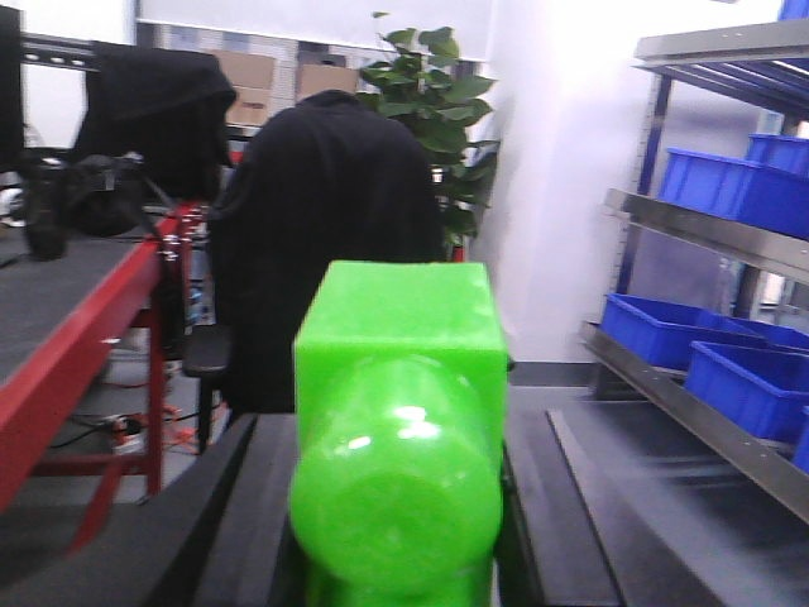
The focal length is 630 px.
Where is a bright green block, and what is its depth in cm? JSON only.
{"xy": [398, 378], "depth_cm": 8.5}
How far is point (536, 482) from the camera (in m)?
0.088
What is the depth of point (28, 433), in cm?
70.3
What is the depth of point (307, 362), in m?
0.089
